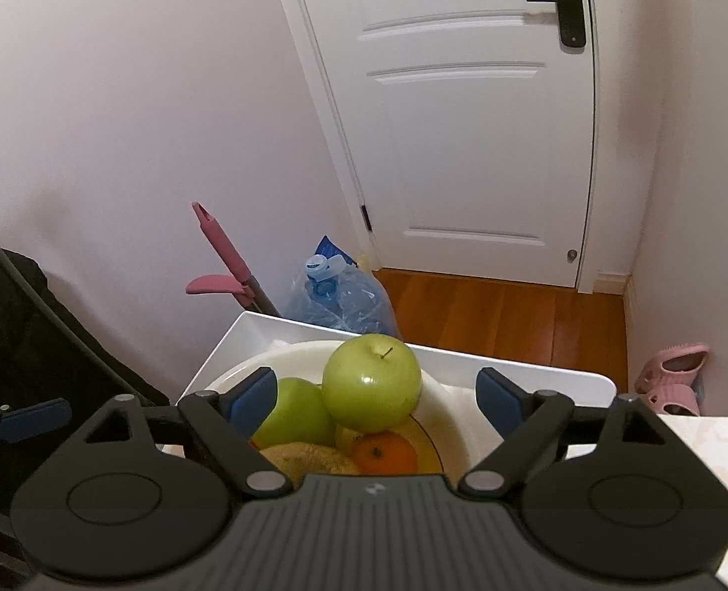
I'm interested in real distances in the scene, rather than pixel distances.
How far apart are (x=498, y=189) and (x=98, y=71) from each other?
107.9 cm

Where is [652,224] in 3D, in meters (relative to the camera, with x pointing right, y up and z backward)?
(0.819, 0.197, -0.811)

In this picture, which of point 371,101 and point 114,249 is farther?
point 371,101

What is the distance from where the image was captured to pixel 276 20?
0.82 metres

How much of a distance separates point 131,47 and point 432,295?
1.20 m

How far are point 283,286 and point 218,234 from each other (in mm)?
685

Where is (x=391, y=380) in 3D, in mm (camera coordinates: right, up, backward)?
(14, -43, -184)

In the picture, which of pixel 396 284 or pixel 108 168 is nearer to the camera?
pixel 108 168

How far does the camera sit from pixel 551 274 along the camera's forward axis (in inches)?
46.89

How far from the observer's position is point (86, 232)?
526 millimetres

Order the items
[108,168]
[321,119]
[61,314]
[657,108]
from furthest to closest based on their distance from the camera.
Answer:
[321,119] > [657,108] > [108,168] > [61,314]

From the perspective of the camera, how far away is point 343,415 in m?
0.19

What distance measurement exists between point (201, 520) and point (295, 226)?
108.9cm

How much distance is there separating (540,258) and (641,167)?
480mm

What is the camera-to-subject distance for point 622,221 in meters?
0.92

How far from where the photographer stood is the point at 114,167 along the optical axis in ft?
1.81

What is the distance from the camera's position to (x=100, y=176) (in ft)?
1.73

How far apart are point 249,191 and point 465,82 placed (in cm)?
63.8

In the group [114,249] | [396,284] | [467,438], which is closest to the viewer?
[467,438]

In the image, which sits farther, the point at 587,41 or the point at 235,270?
the point at 587,41

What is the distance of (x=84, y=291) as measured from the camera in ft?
1.76

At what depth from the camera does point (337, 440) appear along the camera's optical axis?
7.90 inches

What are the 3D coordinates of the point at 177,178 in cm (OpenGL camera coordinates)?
(-39.8, 24.6, -69.1)
